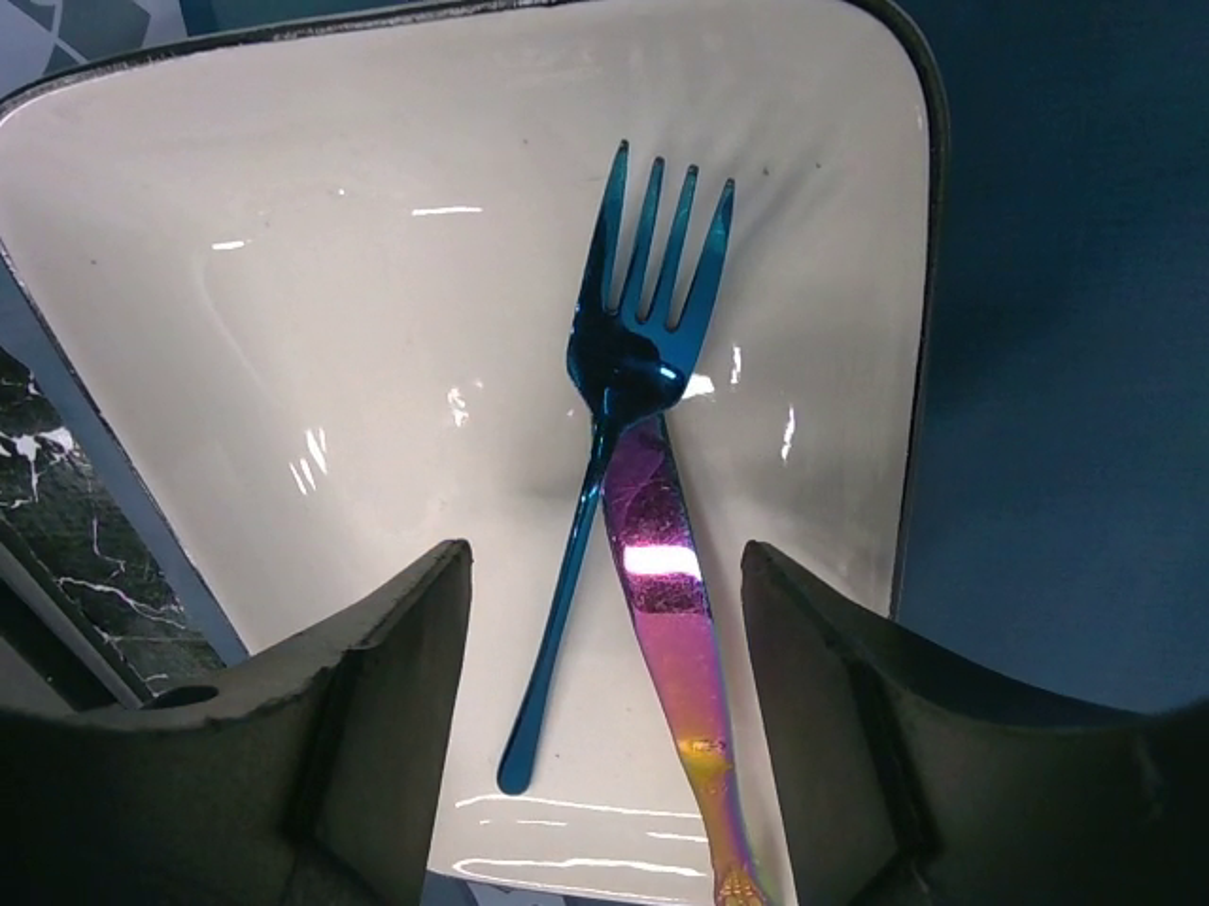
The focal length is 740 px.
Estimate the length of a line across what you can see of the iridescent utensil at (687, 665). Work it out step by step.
Physical size: about 1.7 cm
Edge pixels: (651, 674), (719, 658)
Size in pixels = sqrt((719 - 651)^2 + (674 - 658)^2) = 70 px
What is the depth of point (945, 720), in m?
0.061
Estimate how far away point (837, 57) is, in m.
0.092
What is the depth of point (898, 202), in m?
0.101
